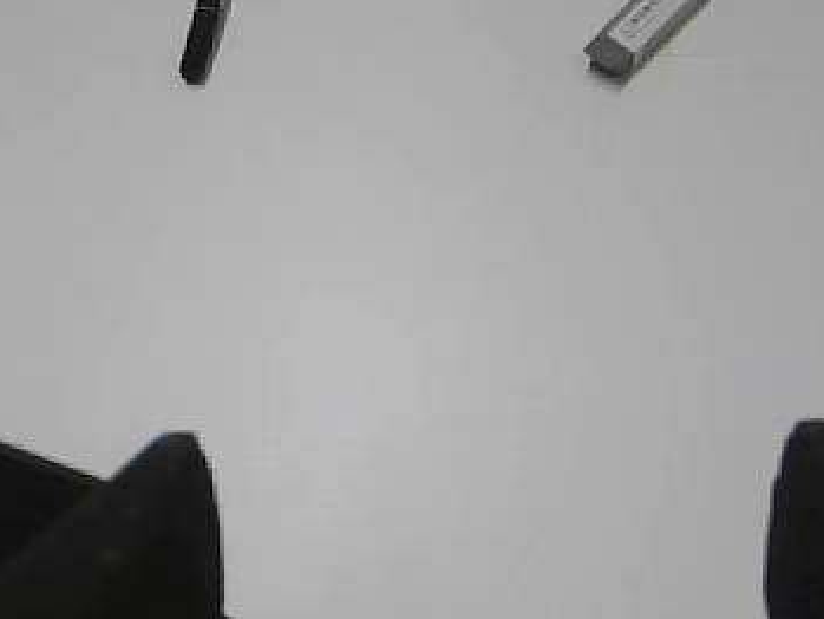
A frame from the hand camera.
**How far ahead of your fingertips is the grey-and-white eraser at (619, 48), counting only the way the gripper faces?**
approximately 0.297 metres

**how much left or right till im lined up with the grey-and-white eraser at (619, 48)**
0.047 metres right

